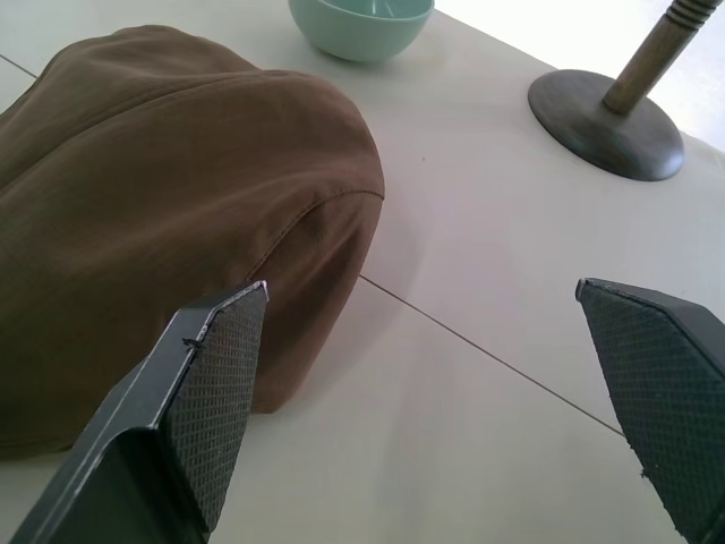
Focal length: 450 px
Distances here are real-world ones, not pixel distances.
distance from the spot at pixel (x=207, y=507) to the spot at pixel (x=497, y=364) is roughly 8.2 in
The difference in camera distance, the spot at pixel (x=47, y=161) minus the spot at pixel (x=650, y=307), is 3.3 in.
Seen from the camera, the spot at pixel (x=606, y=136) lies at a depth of 16.0 in.
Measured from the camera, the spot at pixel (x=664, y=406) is 2.9 in away.
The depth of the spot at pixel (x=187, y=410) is 2.5 in.
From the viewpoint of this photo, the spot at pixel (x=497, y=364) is 9.8 in away.
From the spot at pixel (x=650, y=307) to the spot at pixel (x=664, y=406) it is 0.7 in.
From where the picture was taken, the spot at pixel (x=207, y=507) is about 2.7 in away.
